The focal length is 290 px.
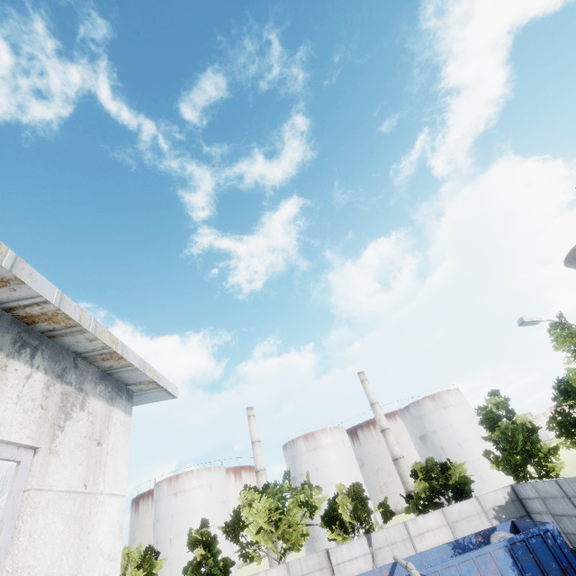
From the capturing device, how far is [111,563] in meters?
2.93

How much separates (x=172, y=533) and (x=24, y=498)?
60.0 meters

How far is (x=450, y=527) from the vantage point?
21.2 meters

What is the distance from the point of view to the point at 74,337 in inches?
117

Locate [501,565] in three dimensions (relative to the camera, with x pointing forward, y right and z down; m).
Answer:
(14.89, 11.05, 14.36)

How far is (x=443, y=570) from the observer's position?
49.2 feet

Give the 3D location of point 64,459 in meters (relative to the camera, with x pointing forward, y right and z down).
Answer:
(2.71, -2.11, 1.61)

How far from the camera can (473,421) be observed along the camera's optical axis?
5216 centimetres

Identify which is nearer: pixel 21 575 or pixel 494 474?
pixel 21 575

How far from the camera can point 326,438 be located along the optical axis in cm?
5228

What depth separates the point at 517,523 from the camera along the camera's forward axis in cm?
1852

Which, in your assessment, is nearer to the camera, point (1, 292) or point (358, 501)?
point (1, 292)

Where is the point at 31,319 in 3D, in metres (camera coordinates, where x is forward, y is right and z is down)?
(2.66, -2.37, 0.29)

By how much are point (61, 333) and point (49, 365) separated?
1.07 ft

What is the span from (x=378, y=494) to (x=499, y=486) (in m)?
42.6

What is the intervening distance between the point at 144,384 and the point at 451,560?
2009 centimetres

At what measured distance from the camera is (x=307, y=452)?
5128 cm

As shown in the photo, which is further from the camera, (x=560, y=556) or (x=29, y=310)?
(x=560, y=556)

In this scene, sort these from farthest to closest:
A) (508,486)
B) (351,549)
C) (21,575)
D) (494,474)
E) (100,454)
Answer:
(494,474)
(508,486)
(351,549)
(100,454)
(21,575)

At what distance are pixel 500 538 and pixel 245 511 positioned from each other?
61.1ft

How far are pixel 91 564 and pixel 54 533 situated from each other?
61 centimetres

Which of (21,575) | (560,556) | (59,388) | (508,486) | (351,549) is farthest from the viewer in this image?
(508,486)

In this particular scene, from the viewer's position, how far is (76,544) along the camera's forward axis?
260 cm
